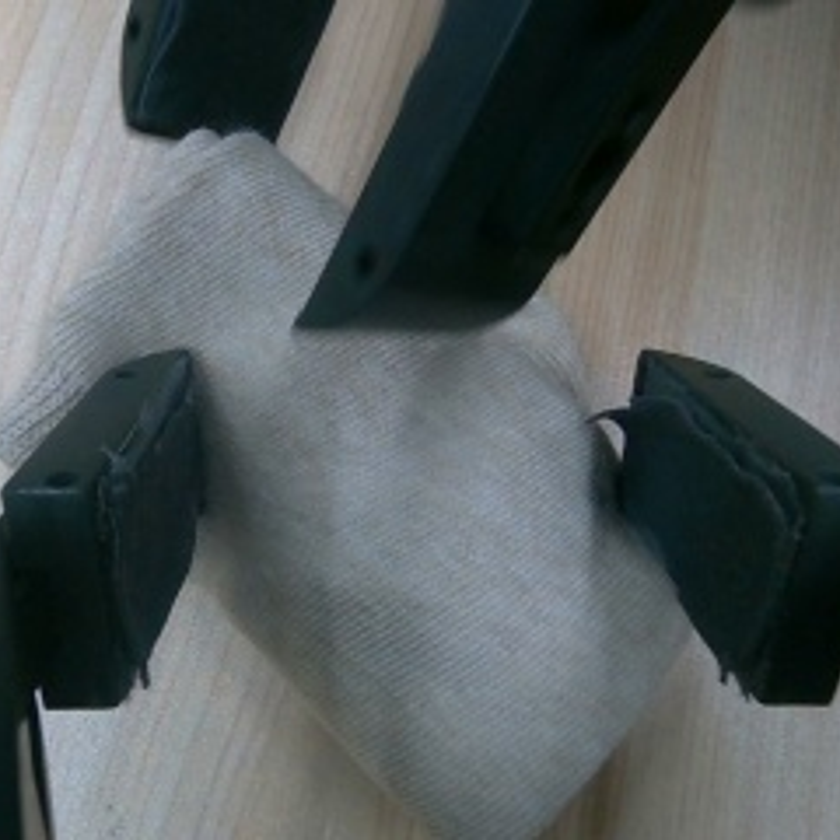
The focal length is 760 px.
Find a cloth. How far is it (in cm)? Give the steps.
Pixel: (425, 565)
Edge pixels: (112, 240), (645, 699)
Size in pixels = sqrt((645 - 112)**2 + (699 - 240)**2) = 703 px
Actual size ~ 7.9 cm
Depth = focal length * actual size / size in pixels = 760 * 7.9 / 703 = 8.5 cm
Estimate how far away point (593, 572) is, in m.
0.085
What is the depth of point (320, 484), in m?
0.084
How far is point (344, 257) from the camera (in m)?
0.072
